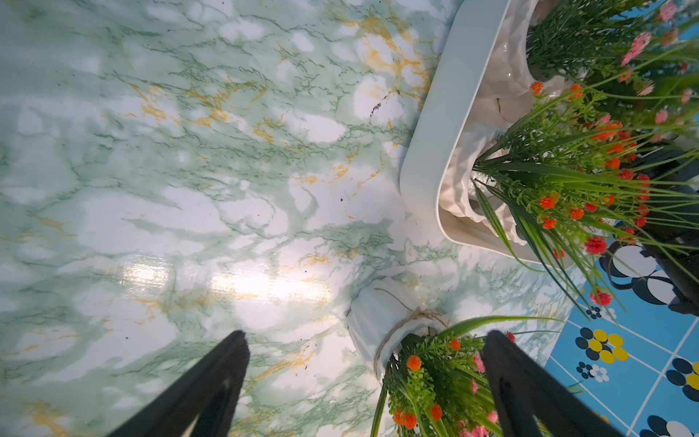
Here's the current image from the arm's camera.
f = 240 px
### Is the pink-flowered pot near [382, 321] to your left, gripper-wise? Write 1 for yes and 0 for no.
0

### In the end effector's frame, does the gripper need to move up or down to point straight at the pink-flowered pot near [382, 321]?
down

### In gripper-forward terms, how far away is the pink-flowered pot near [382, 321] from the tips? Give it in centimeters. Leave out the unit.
11.6

